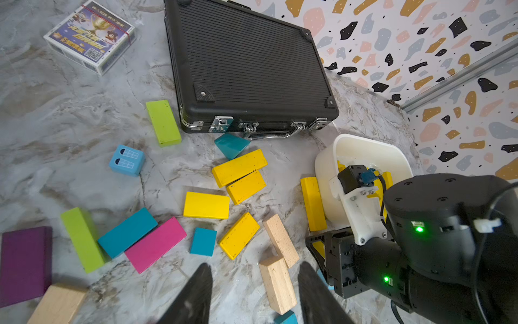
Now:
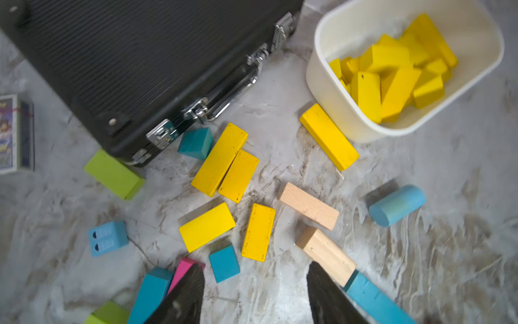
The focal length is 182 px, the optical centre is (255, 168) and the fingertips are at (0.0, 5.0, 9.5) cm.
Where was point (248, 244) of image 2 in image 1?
[229, 238]
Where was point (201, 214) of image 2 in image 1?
[208, 193]
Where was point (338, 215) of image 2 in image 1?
[298, 259]
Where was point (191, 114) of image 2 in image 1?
[244, 126]
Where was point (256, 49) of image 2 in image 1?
[300, 121]
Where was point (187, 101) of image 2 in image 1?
[248, 117]
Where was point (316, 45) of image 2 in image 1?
[334, 145]
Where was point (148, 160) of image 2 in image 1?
[194, 131]
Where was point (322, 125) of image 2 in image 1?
[313, 193]
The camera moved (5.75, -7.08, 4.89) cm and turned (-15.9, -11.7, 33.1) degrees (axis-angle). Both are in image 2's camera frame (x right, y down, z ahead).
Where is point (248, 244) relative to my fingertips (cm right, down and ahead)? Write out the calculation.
Match in image 1: (229, 238)
Lens distortion: small
Without the rotation = (229, 238) rotated by (15.9, 11.7, -33.1) degrees = (291, 180)
Shift in y = 180 - 244 = -64 px
Pixels from centre = 180 - 168 = 12 px
Depth = (focal length · move down - pixels from centre · move ahead) / shift = (182 · (-7.08) - 12 · 4.89) / (-64) = (-1288.56 - 58.68) / (-64) = -1347.24 / (-64) = 21.1 cm
Right of the camera ≈ -0.9 cm
Down from the camera ≈ 8.2 cm
From the fingertips = (right, down, depth) - fingertips = (-0.9, 8.2, 21.1) - (0.0, 5.0, 9.5) = (-0.9, 3.2, 11.6) cm
Would closing now pinch that exact spot? no
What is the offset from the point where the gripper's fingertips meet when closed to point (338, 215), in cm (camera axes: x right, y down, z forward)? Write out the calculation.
Match in image 1: (298, 259)
Lens distortion: small
Without the rotation = (298, 259) rotated by (15.9, 11.7, -33.1) degrees = (364, 162)
Shift in y = 162 - 215 = -53 px
Pixels from centre = 162 - 168 = -6 px
Depth = (focal length · move down - pixels from centre · move ahead) / shift = (182 · (-7.08) - (-6) · 4.89) / (-53) = (-1288.56 - (-29.34)) / (-53) = -1259.22 / (-53) = 23.8 cm
Right of the camera ≈ 10.8 cm
Down from the camera ≈ 5.8 cm
From the fingertips = (right, down, depth) - fingertips = (10.8, 5.8, 23.8) - (0.0, 5.0, 9.5) = (10.8, 0.8, 14.3) cm
Would closing now pinch that exact spot? no
